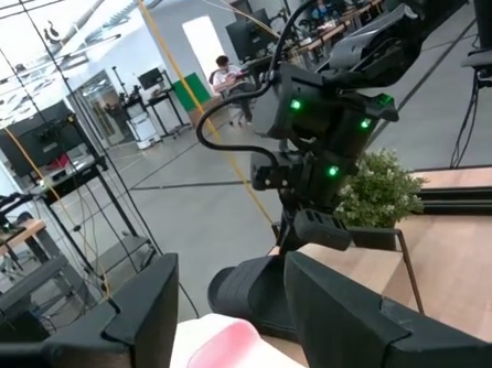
The axial distance from the jaws to the pink slide @ 226,364 is 0.205 meters.
In the camera picture, the vertical way to aim at the pink slide @ 226,364 is down.
